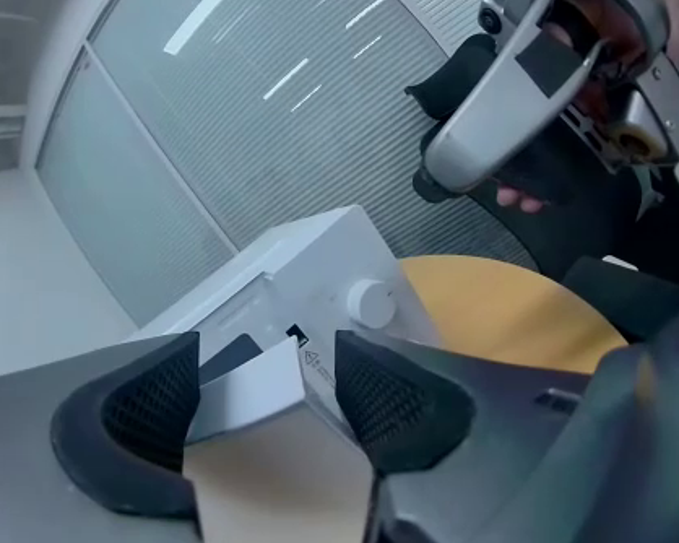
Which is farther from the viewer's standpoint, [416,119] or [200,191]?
[200,191]

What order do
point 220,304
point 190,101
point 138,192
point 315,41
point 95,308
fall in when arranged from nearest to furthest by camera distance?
1. point 220,304
2. point 315,41
3. point 190,101
4. point 138,192
5. point 95,308

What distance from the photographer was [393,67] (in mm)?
651

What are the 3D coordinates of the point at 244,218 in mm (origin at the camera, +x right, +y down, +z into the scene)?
(-381, -208, 928)

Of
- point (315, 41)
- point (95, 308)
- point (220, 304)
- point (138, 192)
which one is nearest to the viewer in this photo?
point (220, 304)

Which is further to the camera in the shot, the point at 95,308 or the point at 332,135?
the point at 95,308

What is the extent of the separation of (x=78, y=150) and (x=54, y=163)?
0.348 metres

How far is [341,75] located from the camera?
26.20 inches

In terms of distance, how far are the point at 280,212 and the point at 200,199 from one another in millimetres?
362

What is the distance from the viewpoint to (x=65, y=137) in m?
0.706

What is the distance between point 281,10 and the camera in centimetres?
53.6

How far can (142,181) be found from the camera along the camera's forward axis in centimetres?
84.3

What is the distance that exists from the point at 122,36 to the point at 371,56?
1149 mm

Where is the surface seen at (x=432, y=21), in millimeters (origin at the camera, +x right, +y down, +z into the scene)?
(371, -766, 557)

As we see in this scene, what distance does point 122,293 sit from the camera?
1.192m

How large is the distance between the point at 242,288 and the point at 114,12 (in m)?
1.531

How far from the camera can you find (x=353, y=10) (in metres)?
0.549

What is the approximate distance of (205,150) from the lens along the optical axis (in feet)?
2.587

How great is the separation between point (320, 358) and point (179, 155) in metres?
1.018

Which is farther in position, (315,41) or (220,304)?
(315,41)

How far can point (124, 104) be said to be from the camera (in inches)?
25.43

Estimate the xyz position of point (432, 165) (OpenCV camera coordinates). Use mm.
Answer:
(41, -42, 98)

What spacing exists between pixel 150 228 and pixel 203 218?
1.141 ft
